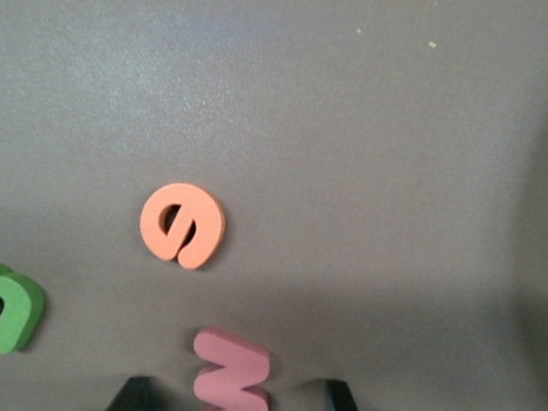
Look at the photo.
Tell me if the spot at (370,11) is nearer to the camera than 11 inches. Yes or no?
yes
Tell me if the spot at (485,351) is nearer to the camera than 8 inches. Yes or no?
yes
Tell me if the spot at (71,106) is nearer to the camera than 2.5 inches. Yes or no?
no
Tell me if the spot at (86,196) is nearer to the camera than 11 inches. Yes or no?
yes
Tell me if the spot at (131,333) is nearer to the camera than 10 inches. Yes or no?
yes
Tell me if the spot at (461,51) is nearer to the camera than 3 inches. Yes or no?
no
